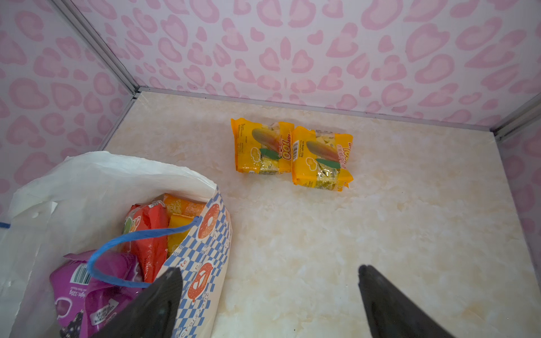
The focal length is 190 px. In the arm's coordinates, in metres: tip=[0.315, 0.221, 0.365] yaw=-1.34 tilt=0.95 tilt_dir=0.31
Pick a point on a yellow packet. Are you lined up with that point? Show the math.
Yellow packet: pixel (262, 142)
Spot straight below the gripper: (284, 274)
Gap right in the image ≈ -0.043 m
Gap up in the image ≈ 0.271 m
Image right, in the arm's axes = (cos(yaw), sin(yaw)) = (cos(-1.34), sin(-1.34)) = (0.229, -0.973)
Image up, in the arm's axes = (-sin(yaw), cos(yaw)) = (0.973, 0.229)
Move = gap right × image right + gap up × image up = -0.043 × (0.229, -0.973) + 0.271 × (0.973, 0.229) = (0.254, 0.104) m
Target = tip + move = (0.315, 0.221) + (0.254, 0.104) = (0.569, 0.325) m
Length of the move = √(0.254² + 0.104²) = 0.274 m
Lined up (within 0.02 m)? 0.274 ≥ 0.02, so no
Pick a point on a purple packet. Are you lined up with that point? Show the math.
Purple packet: pixel (89, 300)
Spot straight below the gripper: (284, 274)
Gap right in the image ≈ -0.225 m
Gap up in the image ≈ -0.024 m
Image right, in the arm's axes = (cos(yaw), sin(yaw)) = (cos(-1.34), sin(-1.34)) = (0.229, -0.973)
Image up, in the arm's axes = (-sin(yaw), cos(yaw)) = (0.973, 0.229)
Move = gap right × image right + gap up × image up = -0.225 × (0.229, -0.973) + (-0.024) × (0.973, 0.229) = (-0.075, 0.213) m
Target = tip + move = (0.315, 0.221) + (-0.075, 0.213) = (0.240, 0.434) m
Length of the move = √((-0.075)² + 0.213²) = 0.226 m
Lined up (within 0.02 m)? 0.226 ≥ 0.02, so no
